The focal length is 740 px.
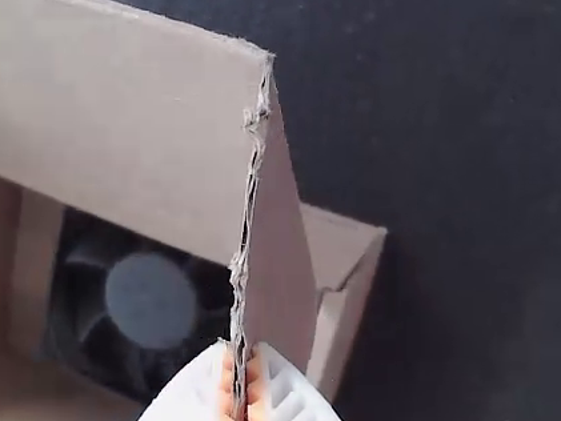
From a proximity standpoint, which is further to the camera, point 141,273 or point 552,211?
point 141,273

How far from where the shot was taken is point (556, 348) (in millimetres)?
276

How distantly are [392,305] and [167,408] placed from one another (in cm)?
17.8

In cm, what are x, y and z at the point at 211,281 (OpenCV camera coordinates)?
(-2.9, 3.0, 30.9)

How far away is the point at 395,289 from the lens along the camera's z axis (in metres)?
0.293

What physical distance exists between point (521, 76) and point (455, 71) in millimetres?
27

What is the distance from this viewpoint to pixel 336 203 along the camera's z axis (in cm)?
29.4

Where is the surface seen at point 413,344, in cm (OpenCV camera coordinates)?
(5.5, 5.4, 29.4)

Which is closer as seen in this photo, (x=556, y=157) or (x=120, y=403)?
(x=556, y=157)

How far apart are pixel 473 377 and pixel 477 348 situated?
1.3 centimetres

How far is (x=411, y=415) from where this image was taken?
0.980ft

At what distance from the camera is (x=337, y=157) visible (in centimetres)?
29.1

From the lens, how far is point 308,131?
293 millimetres

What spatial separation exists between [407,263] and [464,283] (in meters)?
0.025

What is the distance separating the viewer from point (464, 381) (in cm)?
29.0

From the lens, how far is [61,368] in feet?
1.140

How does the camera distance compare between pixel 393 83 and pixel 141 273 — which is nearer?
pixel 393 83

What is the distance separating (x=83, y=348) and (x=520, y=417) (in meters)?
0.203

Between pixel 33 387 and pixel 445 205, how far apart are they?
20.7 centimetres

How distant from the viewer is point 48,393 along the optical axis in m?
0.326

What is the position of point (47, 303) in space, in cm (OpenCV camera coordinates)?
(-11.3, 4.5, 34.3)
